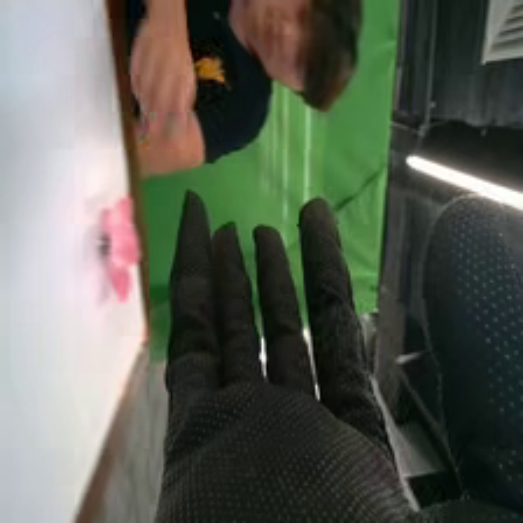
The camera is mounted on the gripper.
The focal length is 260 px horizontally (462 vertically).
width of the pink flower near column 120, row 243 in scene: 0.042 meters
